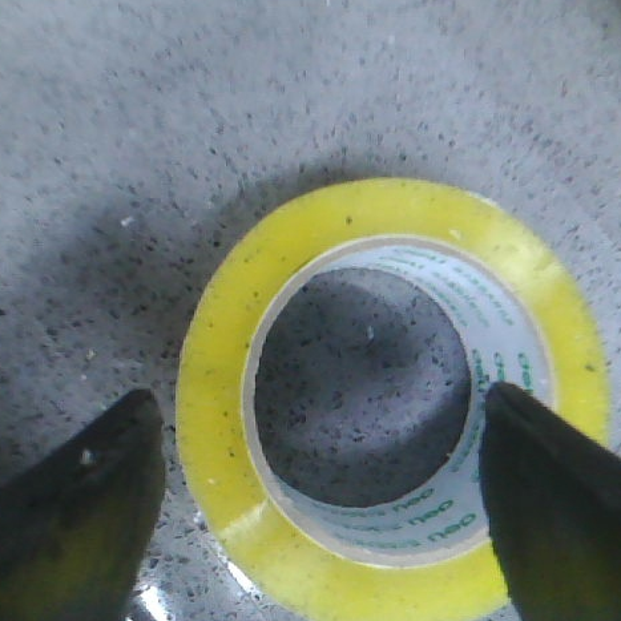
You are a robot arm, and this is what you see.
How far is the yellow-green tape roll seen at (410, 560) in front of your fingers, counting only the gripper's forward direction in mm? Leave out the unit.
26
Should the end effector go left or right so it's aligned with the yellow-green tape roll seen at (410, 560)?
right
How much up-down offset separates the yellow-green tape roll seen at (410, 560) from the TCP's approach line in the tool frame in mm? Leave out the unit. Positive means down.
46
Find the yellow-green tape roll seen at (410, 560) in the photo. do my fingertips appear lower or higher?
higher
